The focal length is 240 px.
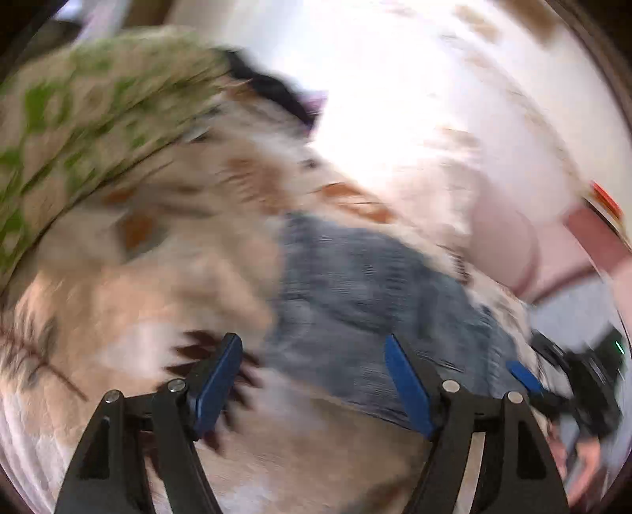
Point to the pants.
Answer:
(367, 301)

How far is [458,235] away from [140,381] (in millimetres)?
536

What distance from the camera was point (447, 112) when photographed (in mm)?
575

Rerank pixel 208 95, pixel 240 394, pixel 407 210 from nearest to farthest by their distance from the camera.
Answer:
1. pixel 240 394
2. pixel 208 95
3. pixel 407 210

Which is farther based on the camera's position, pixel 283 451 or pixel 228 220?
pixel 228 220

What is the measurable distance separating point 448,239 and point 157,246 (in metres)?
0.501

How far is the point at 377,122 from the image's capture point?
1.270ft

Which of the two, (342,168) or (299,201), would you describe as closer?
(299,201)

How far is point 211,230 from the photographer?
199 mm

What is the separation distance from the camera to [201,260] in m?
0.174

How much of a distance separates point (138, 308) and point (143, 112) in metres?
0.227

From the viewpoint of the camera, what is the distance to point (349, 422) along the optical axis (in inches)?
5.76

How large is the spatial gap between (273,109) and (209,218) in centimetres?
34.9

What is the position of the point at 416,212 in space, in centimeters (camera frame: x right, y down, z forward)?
(20.5, -11.7, 43.6)

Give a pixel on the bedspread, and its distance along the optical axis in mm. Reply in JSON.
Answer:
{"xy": [166, 277], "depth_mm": 148}

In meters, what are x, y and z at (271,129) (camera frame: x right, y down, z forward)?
(-0.077, -0.270, 0.401)

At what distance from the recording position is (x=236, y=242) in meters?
0.206

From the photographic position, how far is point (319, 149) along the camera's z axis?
414 mm

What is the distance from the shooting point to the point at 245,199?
9.97 inches
